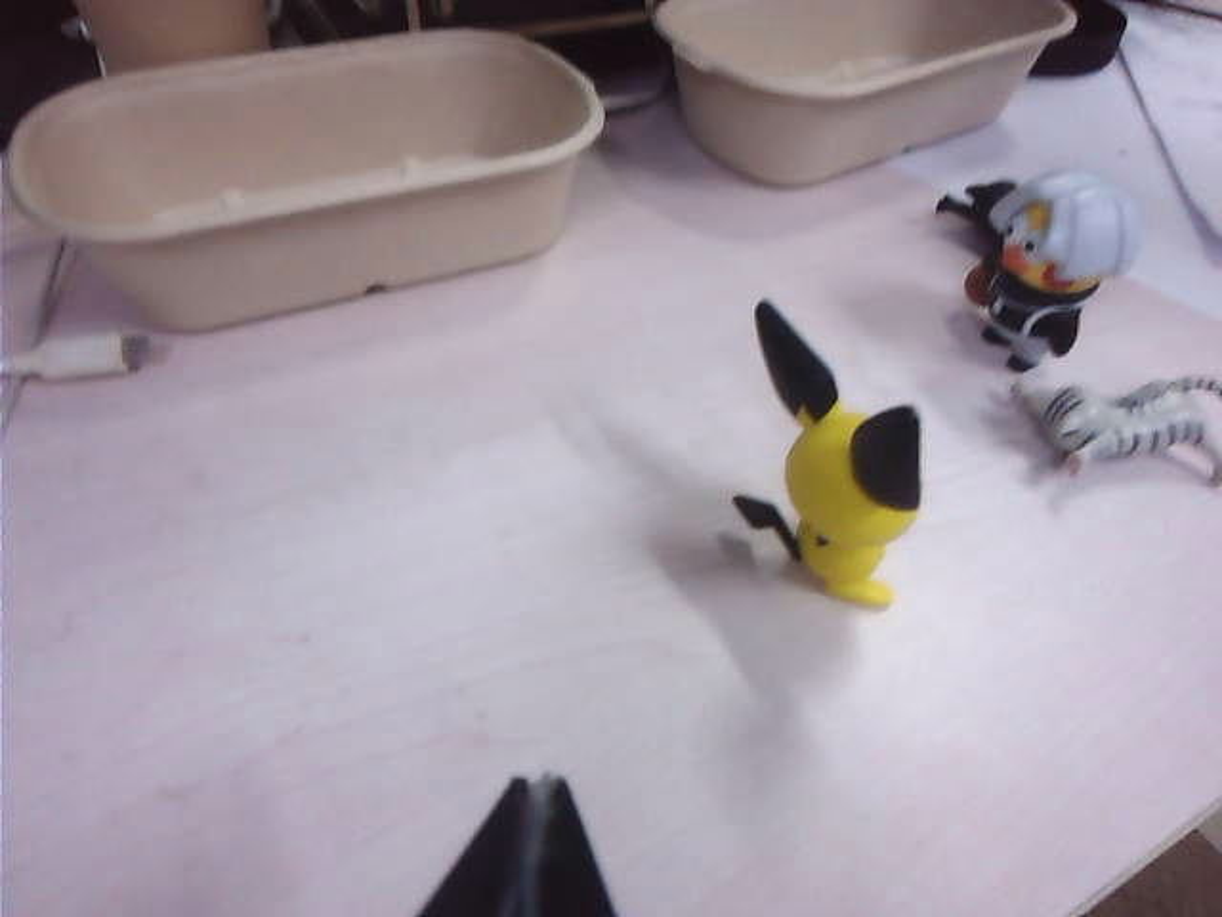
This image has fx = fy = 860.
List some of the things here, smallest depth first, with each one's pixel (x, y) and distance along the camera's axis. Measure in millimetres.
yellow pichu figurine: [854, 478], 184 mm
white-haired chibi figurine: [1054, 235], 248 mm
white tiger figurine: [1159, 415], 254 mm
white usb cable: [67, 358], 266 mm
beige rectangular container: [779, 92], 318 mm
beige rectangular container: [231, 190], 329 mm

